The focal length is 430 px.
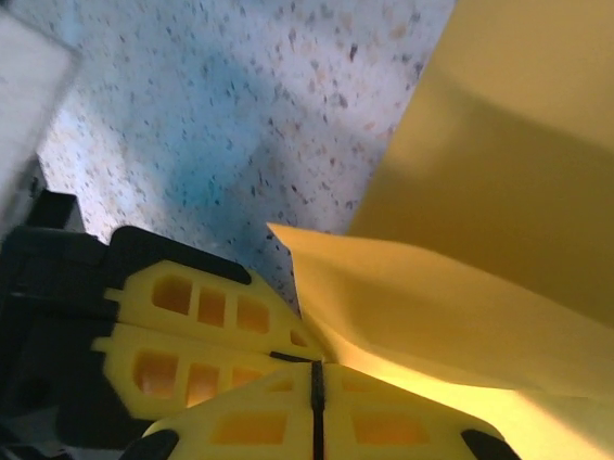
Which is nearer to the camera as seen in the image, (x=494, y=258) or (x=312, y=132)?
(x=494, y=258)

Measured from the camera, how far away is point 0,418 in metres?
0.079

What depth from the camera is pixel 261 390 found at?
0.076m

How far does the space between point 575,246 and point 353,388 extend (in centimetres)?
5.0

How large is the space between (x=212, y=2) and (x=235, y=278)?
8.4 centimetres

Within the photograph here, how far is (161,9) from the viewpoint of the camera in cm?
14.5

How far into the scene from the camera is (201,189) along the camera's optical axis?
6.00 inches

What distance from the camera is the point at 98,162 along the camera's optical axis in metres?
0.198

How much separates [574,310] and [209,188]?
0.114 metres

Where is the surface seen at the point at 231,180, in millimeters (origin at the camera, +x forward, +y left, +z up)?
(141, 25, 16)

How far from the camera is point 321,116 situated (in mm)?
113

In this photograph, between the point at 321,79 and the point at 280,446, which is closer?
the point at 280,446

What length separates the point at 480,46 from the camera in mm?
84

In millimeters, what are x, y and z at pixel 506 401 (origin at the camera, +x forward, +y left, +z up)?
(96, -46, -39)

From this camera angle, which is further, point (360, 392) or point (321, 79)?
point (321, 79)

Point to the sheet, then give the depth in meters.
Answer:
[527,126], 0.082 meters

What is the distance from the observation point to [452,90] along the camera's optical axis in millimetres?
90
